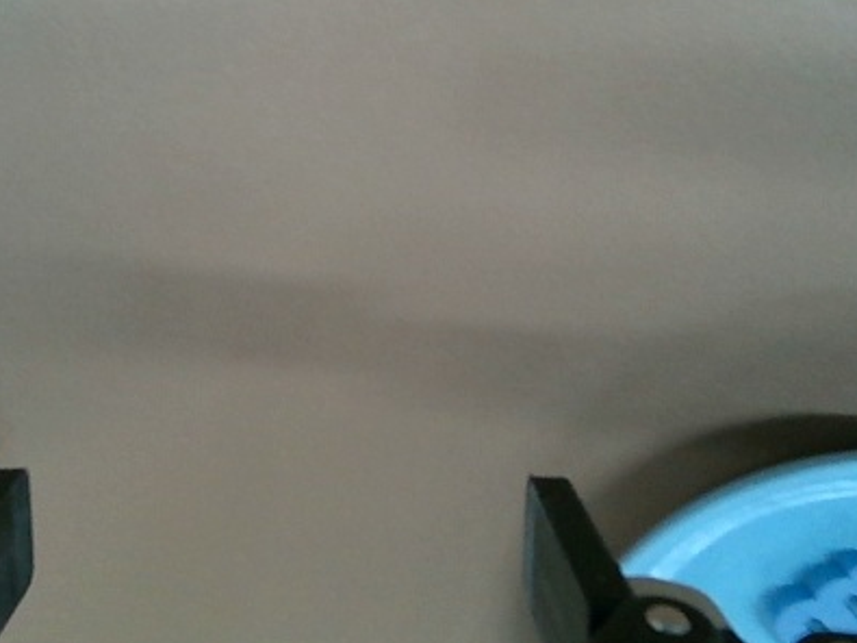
- the blue plate located at (762, 505) L/R of the fingertips: right
- remaining gripper advance to the blue plate located at (762, 505) (metres): 0.08
